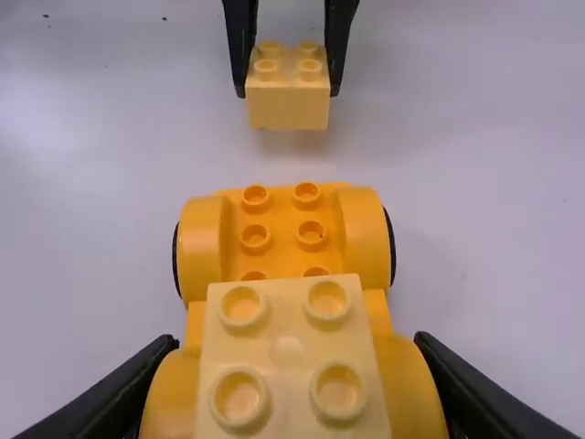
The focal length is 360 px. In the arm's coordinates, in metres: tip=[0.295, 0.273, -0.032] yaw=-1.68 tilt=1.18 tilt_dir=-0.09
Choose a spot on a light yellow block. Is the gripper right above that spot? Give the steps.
Light yellow block: at (288, 352)
Spot straight below the gripper: (296, 355)
Offset right in the picture ~ -0.001 m
Offset up in the picture ~ -0.011 m
Picture right, in the arm's axes = (cos(yaw), sin(yaw)) = (cos(-1.68), sin(-1.68)) = (-0.109, -0.994)
Picture up, in the arm's axes = (-sin(yaw), cos(yaw)) = (0.994, -0.109)
Move = offset right * picture right + offset up * picture up = -0.001 * (-0.109, -0.994) + (-0.011) * (0.994, -0.109) = (-0.011, 0.002) m
New position = tip + move = (0.295, 0.273) + (-0.011, 0.002) = (0.284, 0.275) m
Distance to move = sqrt((-0.011)**2 + 0.002**2) = 0.011 m
Lined up (within 0.02 m)? 0.011 < 0.02, so yes
